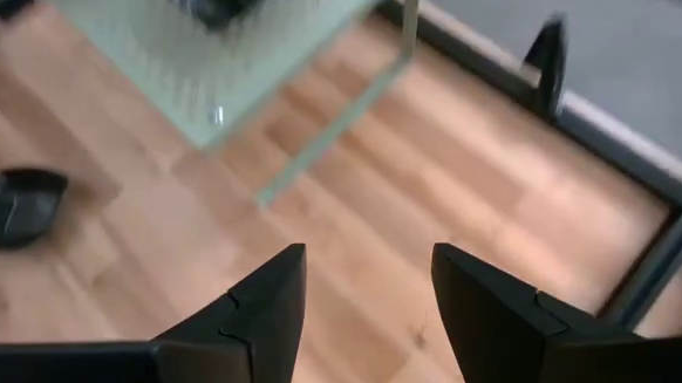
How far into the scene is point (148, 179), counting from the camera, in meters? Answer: Close to 0.380 meters.
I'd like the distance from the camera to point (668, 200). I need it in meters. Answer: Estimated at 0.324 meters.
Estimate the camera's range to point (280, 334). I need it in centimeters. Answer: 7.6 centimeters, roughly.
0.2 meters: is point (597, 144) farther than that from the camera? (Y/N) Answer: Y.
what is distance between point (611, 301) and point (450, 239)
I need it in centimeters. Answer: About 13.5 centimeters, straight-line.
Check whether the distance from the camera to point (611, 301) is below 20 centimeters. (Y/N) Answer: N.
